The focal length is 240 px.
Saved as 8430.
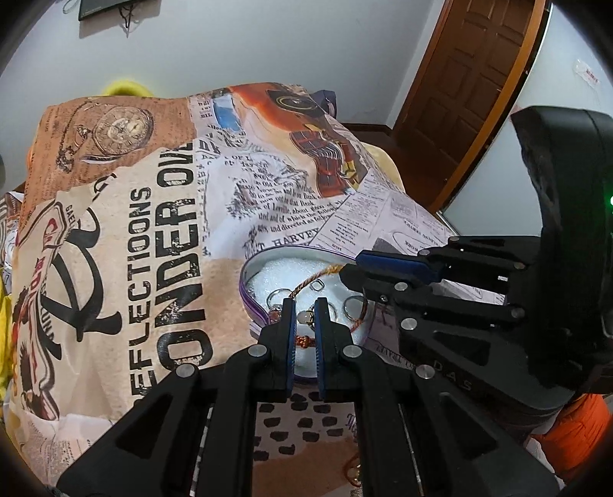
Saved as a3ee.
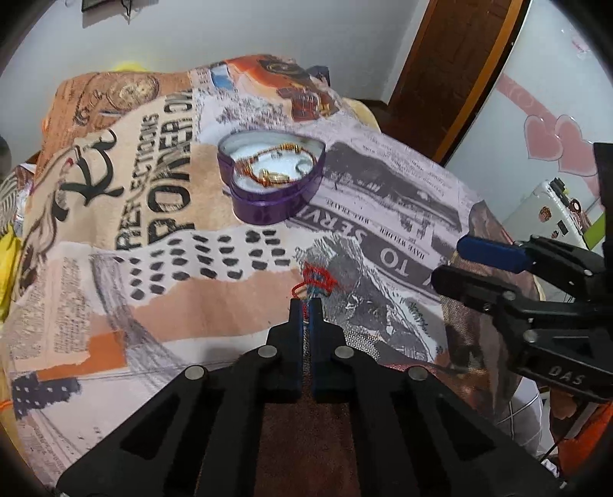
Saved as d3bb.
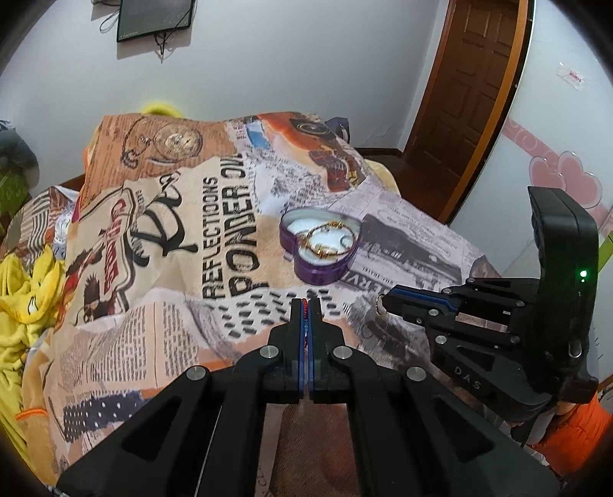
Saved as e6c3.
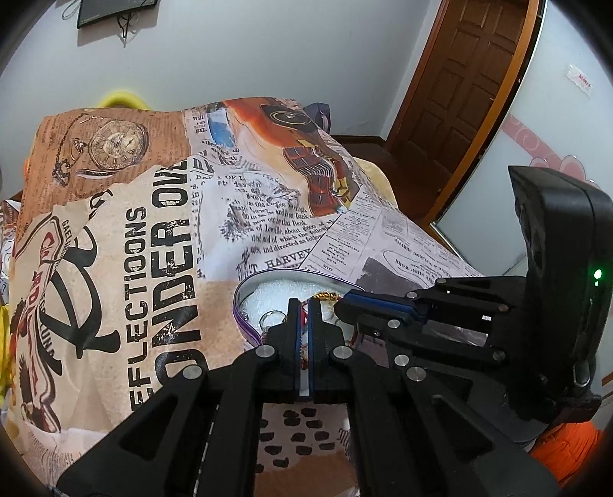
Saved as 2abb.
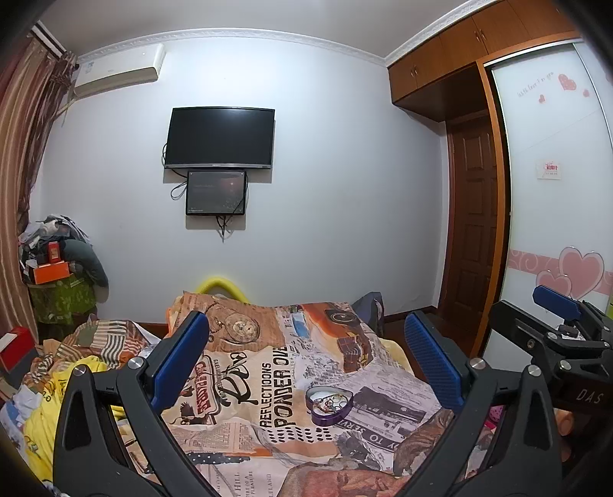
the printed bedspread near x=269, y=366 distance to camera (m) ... 0.532
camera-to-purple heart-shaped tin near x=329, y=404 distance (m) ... 0.402
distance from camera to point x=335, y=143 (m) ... 1.659
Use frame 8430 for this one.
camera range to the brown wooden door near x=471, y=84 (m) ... 1.062
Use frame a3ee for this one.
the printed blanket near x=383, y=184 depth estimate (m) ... 0.229
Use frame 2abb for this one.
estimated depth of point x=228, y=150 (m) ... 1.377
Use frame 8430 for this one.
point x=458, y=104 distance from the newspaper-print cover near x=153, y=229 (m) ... 1.941
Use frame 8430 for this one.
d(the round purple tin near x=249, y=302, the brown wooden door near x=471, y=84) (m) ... 1.937
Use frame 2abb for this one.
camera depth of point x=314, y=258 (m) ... 1.725
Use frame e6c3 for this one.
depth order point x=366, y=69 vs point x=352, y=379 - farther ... point x=366, y=69
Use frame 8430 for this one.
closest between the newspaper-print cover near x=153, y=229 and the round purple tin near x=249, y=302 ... round purple tin
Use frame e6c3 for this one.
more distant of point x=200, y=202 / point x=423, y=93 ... point x=423, y=93
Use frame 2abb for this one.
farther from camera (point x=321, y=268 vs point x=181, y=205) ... point x=321, y=268
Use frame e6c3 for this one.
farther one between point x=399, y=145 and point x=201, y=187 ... point x=399, y=145
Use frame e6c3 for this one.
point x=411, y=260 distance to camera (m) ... 0.252
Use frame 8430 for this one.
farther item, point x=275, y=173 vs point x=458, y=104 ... point x=458, y=104
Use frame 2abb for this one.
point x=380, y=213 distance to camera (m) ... 1.847
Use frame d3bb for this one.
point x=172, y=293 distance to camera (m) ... 0.186
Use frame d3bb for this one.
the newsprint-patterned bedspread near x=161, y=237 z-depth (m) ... 0.240
